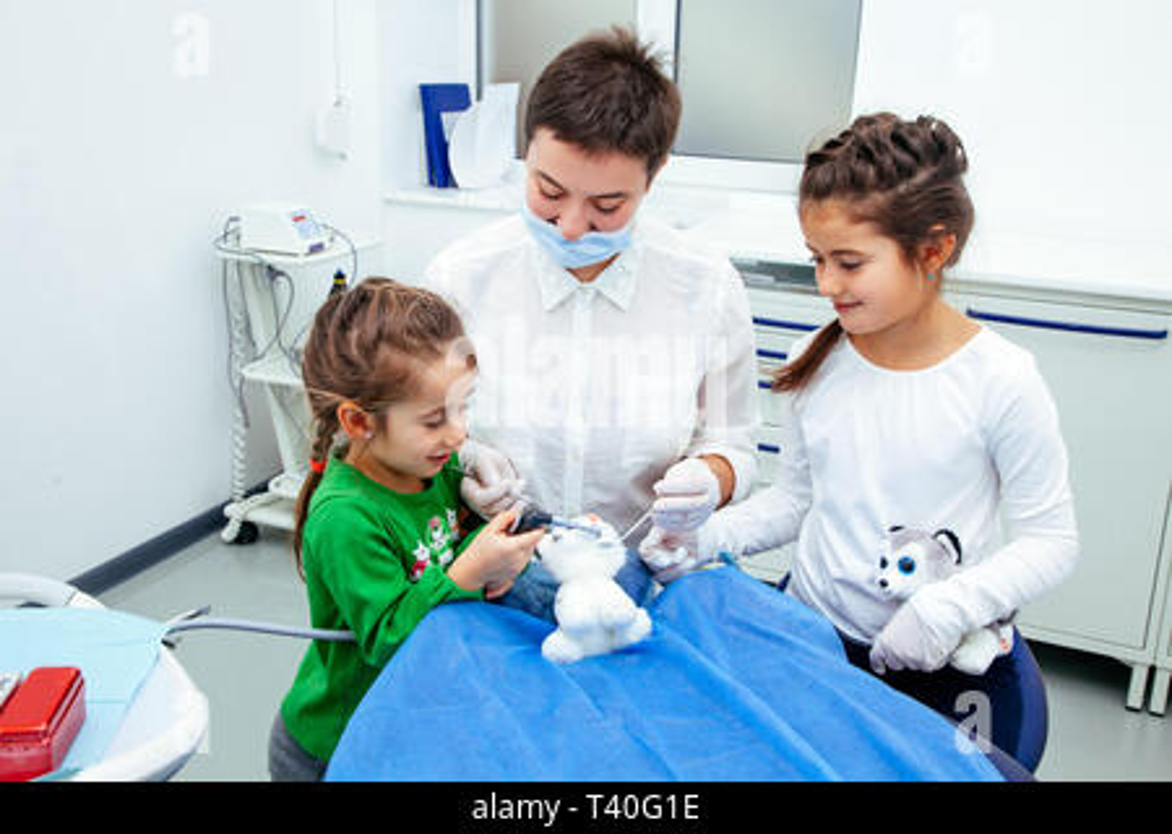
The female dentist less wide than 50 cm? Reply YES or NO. YES
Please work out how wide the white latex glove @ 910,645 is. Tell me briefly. Probably around 8 cm.
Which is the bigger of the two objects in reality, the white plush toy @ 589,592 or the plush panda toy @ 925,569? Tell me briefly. the plush panda toy
